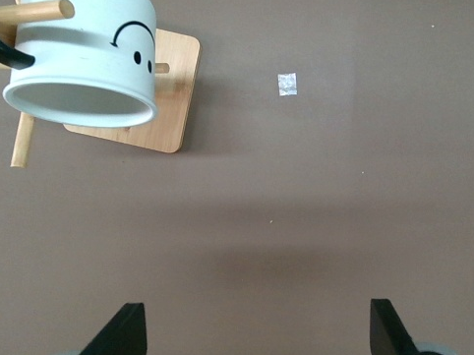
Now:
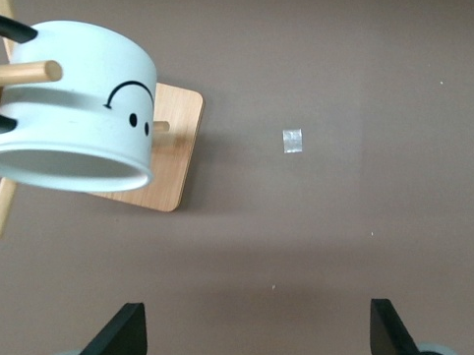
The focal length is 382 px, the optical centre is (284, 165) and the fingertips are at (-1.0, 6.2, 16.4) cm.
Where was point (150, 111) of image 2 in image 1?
[152, 50]
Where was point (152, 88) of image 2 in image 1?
[153, 30]
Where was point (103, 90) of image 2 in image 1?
[109, 30]
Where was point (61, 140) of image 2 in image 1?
[75, 74]
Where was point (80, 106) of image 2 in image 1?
[89, 44]
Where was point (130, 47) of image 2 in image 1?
out of view
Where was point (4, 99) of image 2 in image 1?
[20, 38]
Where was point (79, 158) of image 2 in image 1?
[91, 92]
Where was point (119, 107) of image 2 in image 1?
[124, 45]
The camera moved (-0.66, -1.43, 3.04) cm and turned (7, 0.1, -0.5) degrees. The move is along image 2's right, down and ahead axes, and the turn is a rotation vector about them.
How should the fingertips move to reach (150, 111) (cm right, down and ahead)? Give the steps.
In image 1: (152, 50)
Lens distortion: small
Corrected for the turn = (152, 50) rotated by (-7, -0.1, 0.5) degrees = (156, 98)
Shift in y = 98 - 111 = -13 px
Pixels from centre = 98 - 165 = -67 px
Depth = (focal length * move down - pixels from centre * move ahead) / shift = (382 * (-1.43) - (-67) * 3.04) / (-13) = (-546.26 - (-203.68)) / (-13) = -342.58 / (-13) = 26.4 cm
Right of the camera = (x - centre x) * depth / focal length = (150 - 284) * 26.4 / 382 = -9.3 cm
Down from the camera = (y - centre y) * depth / focal length = (111 - 165) * 26.4 / 382 = -3.7 cm
From the fingertips = (right, down, depth) - fingertips = (-9.3, -3.7, 26.4) - (-1.0, 6.2, 16.4) = (-8.3, -9.9, 10.0) cm
If I closed now, would that point be between the fingertips? no
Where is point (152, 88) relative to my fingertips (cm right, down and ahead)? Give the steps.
In image 1: (153, 30)
Lens distortion: small
Corrected for the turn = (153, 30) rotated by (-7, -0.1, 0.5) degrees = (158, 79)
Shift in y = 79 - 88 = -9 px, too small to triangulate
Estimated depth ~ 26.3 cm
Right of the camera = (x - centre x) * depth / focal length = (152 - 284) * 26.3 / 382 = -9.1 cm
Down from the camera = (y - centre y) * depth / focal length = (88 - 165) * 26.3 / 382 = -5.3 cm
From the fingertips = (right, down, depth) - fingertips = (-9.1, -5.3, 26.3) - (-1.0, 6.2, 16.4) = (-8.1, -11.5, 9.9) cm
If I closed now, would that point be between the fingertips? no
